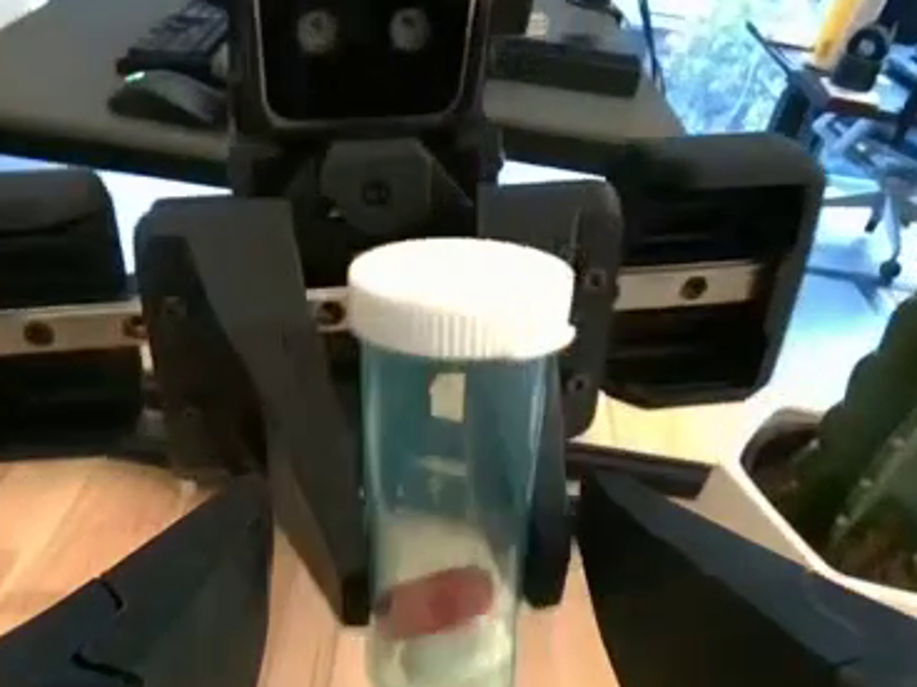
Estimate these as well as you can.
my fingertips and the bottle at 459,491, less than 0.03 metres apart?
Yes

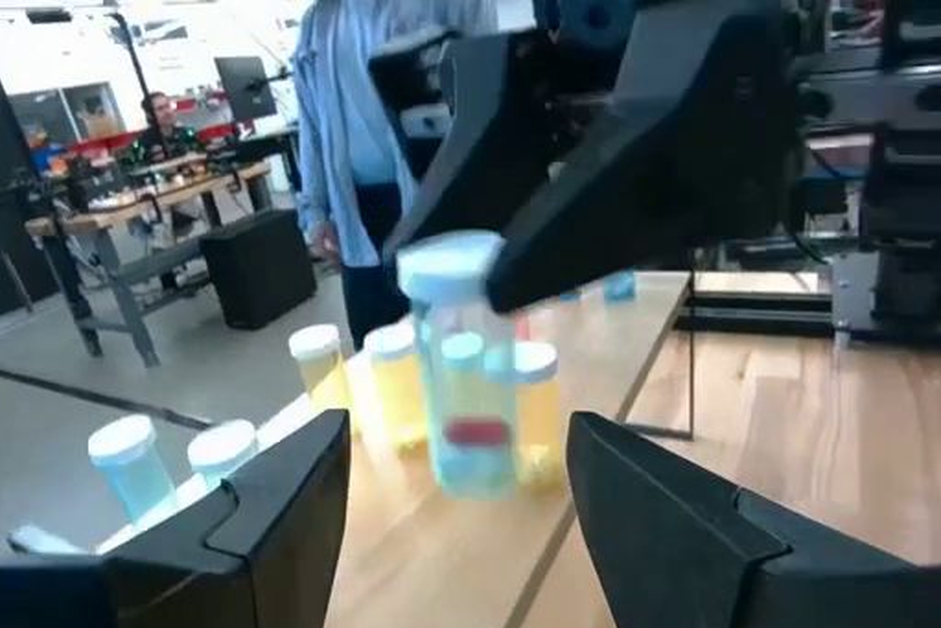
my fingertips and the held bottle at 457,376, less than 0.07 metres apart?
Yes

